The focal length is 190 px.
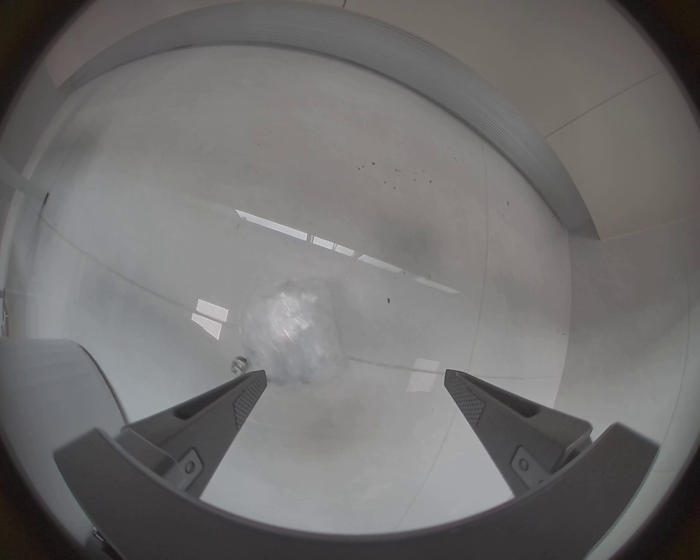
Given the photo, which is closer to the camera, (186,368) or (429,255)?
(186,368)

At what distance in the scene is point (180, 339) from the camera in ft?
0.424

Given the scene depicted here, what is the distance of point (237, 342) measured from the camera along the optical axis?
14.3 centimetres

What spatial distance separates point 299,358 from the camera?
0.507ft

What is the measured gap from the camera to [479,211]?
0.777ft

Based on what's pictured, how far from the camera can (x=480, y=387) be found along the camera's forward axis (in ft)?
0.208

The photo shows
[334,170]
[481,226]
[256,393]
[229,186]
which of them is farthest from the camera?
[481,226]

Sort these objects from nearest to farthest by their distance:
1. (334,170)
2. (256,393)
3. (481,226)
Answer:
(256,393) → (334,170) → (481,226)

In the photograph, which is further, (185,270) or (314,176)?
(314,176)

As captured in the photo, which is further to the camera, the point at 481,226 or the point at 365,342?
the point at 481,226

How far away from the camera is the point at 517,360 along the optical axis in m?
0.235

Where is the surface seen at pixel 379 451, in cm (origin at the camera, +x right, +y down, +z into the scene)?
(3.2, 18.8, 16.3)

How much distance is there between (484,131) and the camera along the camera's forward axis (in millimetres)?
268

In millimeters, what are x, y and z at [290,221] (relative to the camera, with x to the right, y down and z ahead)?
(-55, -54, 165)

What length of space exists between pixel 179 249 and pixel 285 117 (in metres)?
0.186

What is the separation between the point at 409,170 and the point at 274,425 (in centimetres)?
31.3

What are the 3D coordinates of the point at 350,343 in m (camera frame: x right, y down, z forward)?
(0.000, 0.058, 0.170)

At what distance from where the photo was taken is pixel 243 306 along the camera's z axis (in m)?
0.148

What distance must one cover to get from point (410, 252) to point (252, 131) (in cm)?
22.3

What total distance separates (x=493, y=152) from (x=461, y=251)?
11.32 inches

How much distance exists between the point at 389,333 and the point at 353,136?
0.227 metres

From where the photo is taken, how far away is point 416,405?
180 mm

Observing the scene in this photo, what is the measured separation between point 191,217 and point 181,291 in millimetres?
69
